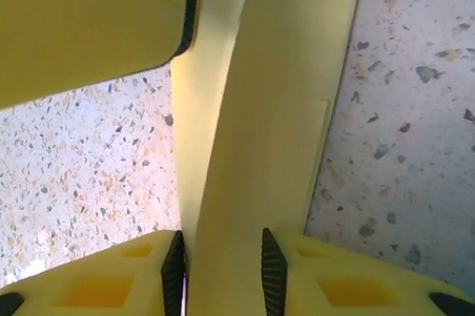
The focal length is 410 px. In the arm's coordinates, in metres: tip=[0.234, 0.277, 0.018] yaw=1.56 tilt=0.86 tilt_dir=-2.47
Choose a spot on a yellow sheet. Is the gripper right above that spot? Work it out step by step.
Yellow sheet: at (270, 120)
Where the gripper would land: (230, 249)
Error right in the picture ≈ 0.011 m
Error up in the picture ≈ 0.030 m
Picture right, in the arm's axes = (cos(yaw), sin(yaw)) = (cos(1.56), sin(1.56)) = (0.011, 1.000)
Picture up, in the arm's axes = (-sin(yaw), cos(yaw)) = (-1.000, 0.011)
Move = error right × picture right + error up × picture up = 0.011 × (0.011, 1.000) + 0.030 × (-1.000, 0.011) = (-0.030, 0.011) m
Goal = tip + move = (0.234, 0.277) + (-0.030, 0.011) = (0.204, 0.288) m
Length of the move = √((-0.030)² + 0.011²) = 0.032 m
Lined up (within 0.02 m)? 0.032 ≥ 0.02, so no
